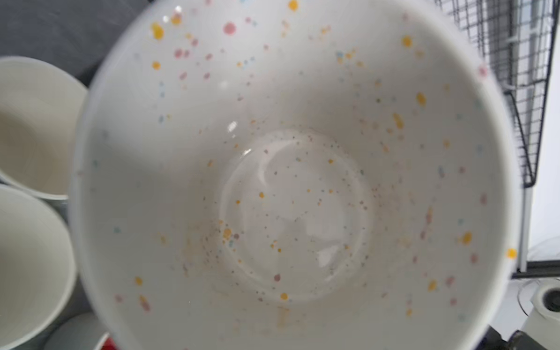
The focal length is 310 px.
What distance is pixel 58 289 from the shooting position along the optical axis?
18.8 centimetres

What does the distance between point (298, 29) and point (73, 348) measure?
0.866 ft

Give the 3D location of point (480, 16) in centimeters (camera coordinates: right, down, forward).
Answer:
(23.8, -17.2, 39.1)

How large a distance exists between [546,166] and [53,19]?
715mm

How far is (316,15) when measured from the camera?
0.078 meters

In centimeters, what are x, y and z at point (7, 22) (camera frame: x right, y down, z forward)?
(-23.4, -12.0, 29.7)

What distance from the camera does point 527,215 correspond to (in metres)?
0.586

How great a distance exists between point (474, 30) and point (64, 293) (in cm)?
48.6

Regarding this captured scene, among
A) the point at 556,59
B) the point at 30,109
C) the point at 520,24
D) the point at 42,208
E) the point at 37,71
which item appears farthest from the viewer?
the point at 556,59

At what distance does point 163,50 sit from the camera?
0.253 feet

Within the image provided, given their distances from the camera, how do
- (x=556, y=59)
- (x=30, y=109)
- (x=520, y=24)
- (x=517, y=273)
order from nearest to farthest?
(x=30, y=109) < (x=520, y=24) < (x=556, y=59) < (x=517, y=273)

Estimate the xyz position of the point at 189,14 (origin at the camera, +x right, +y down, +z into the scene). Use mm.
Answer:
(-20, -32, 74)

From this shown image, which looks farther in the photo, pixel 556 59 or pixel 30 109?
pixel 556 59

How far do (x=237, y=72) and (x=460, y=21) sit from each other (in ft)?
1.364

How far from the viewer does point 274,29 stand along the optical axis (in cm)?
8.3

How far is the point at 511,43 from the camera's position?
0.390 m

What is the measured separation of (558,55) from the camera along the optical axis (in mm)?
416

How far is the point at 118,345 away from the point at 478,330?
7.2 centimetres

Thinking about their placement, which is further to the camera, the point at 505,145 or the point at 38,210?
the point at 38,210

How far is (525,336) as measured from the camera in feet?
0.681

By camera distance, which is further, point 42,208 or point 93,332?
point 93,332

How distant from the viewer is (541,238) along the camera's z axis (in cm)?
65.7

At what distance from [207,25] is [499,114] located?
6.7 cm
